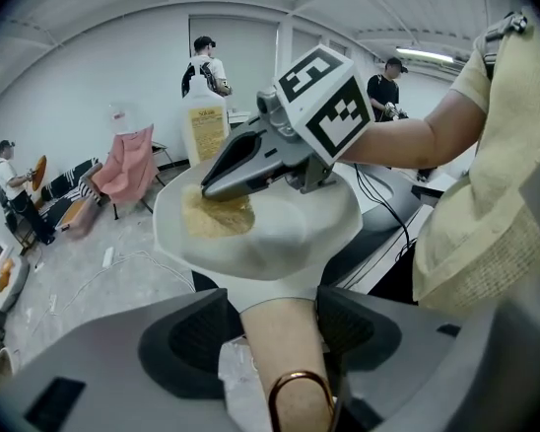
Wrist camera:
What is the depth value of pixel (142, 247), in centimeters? About 113 centimeters.
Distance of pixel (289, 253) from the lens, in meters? About 0.24 meters.
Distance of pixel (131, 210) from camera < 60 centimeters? No.
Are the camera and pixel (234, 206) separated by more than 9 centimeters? Yes.
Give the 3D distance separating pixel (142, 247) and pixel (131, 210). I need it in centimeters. About 78 centimeters.
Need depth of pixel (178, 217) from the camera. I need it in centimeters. About 21 centimeters.
